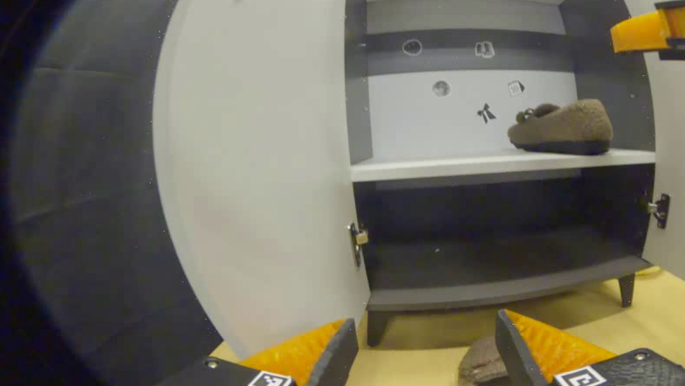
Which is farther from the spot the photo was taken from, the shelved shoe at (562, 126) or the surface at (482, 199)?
Farther: the surface at (482, 199)
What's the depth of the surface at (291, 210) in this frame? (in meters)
Roughly 0.214 m.
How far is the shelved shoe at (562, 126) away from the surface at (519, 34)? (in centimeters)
About 39.8 cm.
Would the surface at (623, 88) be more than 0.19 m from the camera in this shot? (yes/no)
Yes.
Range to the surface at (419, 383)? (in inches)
11.1 in, roughly.
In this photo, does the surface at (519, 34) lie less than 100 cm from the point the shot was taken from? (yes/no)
Yes.
